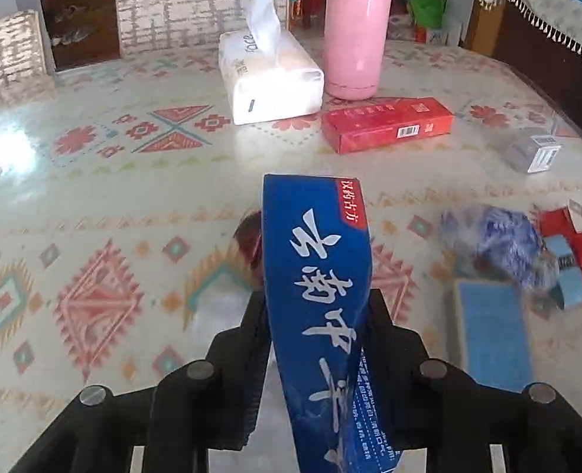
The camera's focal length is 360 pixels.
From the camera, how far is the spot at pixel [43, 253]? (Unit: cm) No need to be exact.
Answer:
25
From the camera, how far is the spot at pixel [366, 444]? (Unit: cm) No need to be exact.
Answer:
9
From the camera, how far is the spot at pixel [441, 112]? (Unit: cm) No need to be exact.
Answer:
34
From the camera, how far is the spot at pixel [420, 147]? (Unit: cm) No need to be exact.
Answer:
34
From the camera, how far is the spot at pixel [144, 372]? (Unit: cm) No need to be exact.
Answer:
20
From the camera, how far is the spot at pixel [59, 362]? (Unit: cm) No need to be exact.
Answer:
20
